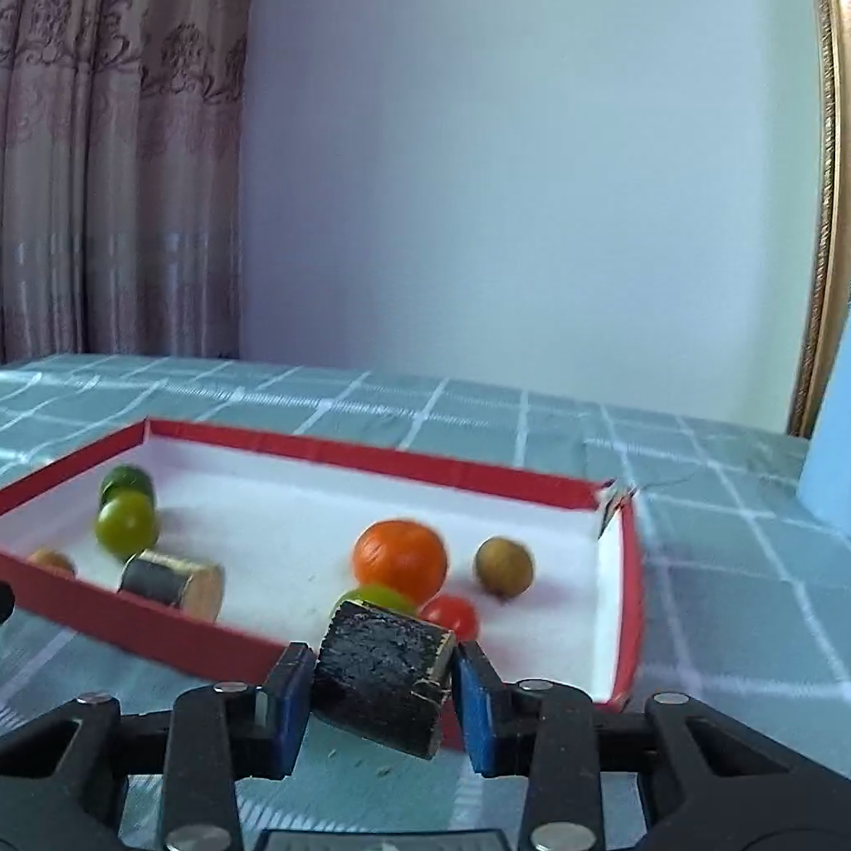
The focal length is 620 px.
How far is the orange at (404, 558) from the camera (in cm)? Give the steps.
Real size ≈ 4.4 cm
Opposite edges: (356, 541), (446, 574)
Apparent size = √((446 − 356)² + (574 − 541)²) = 96 px
Distance = focal length × real size / apparent size = 620 × 4.4 / 96 = 28.4 cm
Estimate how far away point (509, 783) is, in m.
0.194
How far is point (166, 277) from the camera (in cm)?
126.8
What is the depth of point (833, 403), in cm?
41.6
